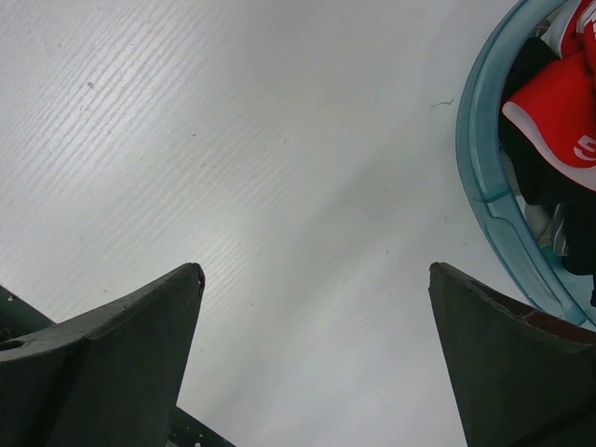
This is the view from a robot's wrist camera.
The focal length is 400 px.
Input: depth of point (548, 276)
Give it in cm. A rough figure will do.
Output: 22 centimeters
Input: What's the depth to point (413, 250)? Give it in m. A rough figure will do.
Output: 0.30 meters
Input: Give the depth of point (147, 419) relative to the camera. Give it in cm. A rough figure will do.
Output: 10 centimeters
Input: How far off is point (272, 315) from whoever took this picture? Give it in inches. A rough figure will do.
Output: 12 inches
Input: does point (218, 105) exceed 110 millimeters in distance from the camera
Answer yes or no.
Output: Yes
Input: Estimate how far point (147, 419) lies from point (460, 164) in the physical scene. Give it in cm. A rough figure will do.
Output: 19 centimeters
